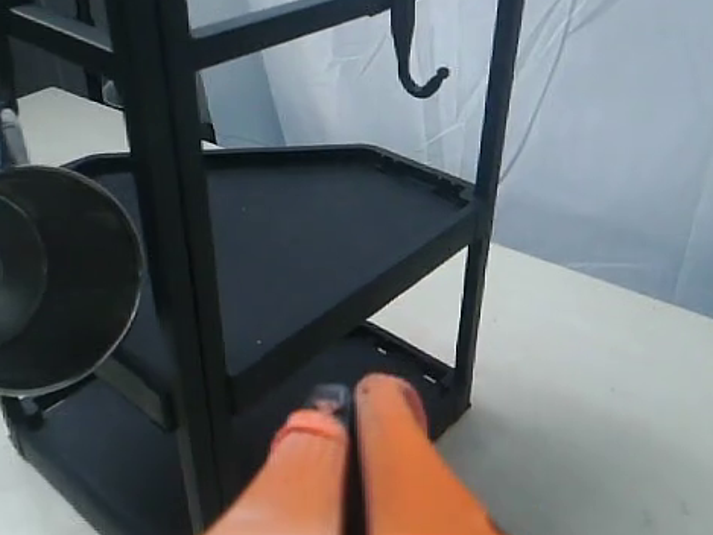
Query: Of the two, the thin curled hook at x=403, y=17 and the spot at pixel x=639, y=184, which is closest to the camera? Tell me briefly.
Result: I'd say the thin curled hook at x=403, y=17.
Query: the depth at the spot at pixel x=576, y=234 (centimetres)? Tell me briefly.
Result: About 84.4cm.
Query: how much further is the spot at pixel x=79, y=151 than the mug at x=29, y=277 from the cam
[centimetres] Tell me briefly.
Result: The spot at pixel x=79, y=151 is 52.6cm farther back.
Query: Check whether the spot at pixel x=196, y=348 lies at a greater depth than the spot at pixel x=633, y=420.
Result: no
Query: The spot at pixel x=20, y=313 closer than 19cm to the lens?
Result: no
